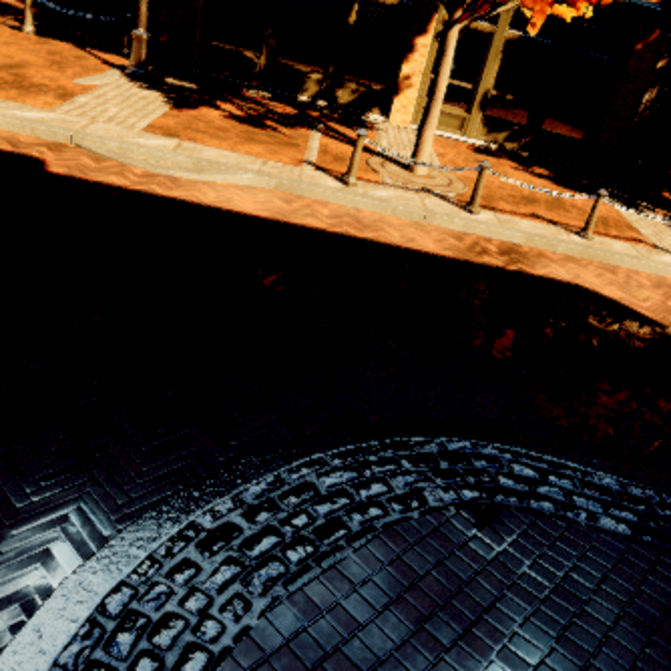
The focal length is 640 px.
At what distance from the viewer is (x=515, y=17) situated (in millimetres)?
13568

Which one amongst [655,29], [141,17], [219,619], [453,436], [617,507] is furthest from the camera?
[655,29]

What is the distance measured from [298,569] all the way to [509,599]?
1.27 meters

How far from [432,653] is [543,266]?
21.7 ft

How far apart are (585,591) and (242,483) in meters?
2.25

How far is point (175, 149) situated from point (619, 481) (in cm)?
748

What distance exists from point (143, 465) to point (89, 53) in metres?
12.3

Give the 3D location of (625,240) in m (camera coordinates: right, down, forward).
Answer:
(5.15, -1.70, 10.69)

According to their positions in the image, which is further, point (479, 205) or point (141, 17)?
point (141, 17)

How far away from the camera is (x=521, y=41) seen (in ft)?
45.2

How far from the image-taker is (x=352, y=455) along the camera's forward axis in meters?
4.69

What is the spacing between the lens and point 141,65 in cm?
1258

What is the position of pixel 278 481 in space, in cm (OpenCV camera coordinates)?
(-34, 93, 434)

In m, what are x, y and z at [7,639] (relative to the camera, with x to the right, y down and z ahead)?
(-1.46, 1.37, 3.26)

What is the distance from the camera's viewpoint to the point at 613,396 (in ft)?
20.3

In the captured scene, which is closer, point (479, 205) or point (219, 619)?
point (219, 619)

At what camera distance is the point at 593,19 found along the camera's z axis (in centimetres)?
1345

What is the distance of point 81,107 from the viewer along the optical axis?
10232 mm

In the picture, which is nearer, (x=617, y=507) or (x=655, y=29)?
(x=617, y=507)

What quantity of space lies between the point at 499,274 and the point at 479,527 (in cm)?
471

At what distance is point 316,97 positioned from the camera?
1459 cm

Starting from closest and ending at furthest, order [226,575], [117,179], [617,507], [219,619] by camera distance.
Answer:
[219,619] < [226,575] < [617,507] < [117,179]

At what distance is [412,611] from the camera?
12.1 feet
